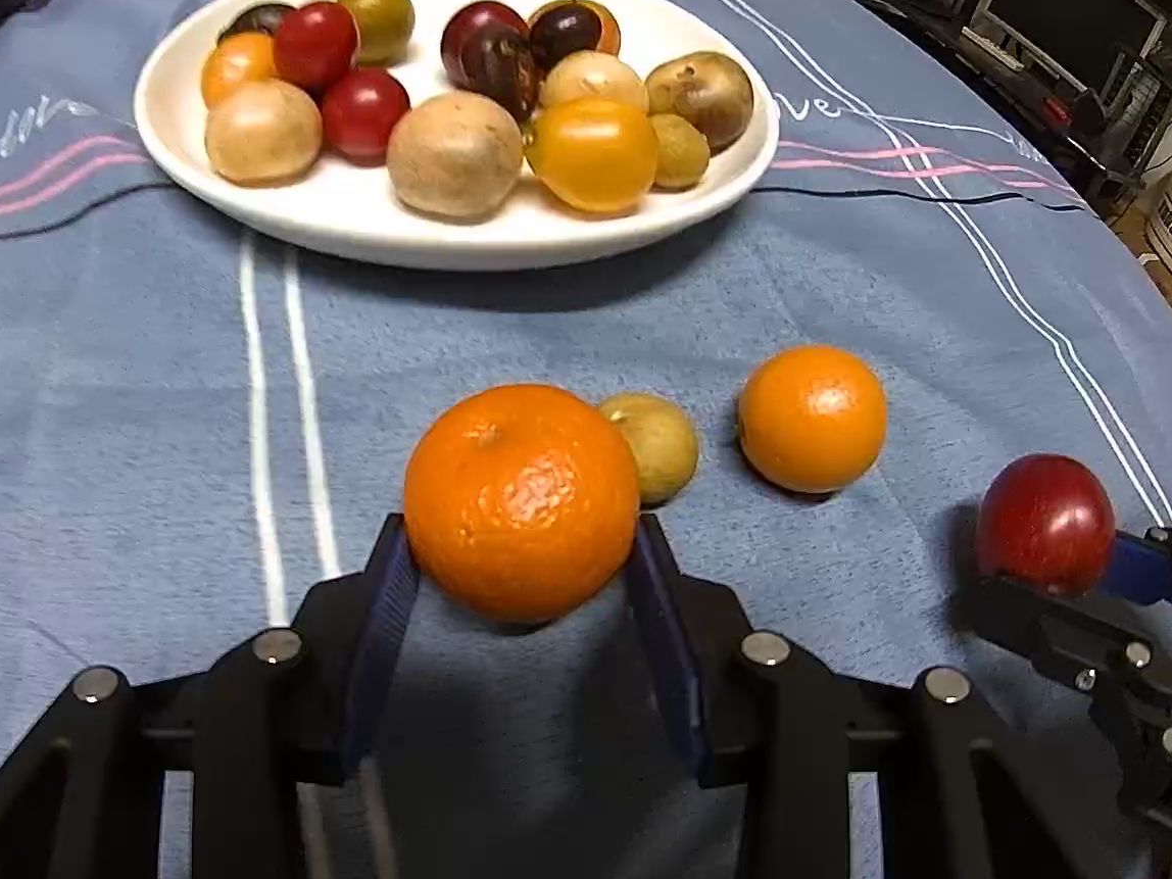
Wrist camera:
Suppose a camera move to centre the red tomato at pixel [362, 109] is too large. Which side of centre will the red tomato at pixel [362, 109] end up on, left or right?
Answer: right
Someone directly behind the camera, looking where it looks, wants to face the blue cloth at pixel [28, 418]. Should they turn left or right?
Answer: left
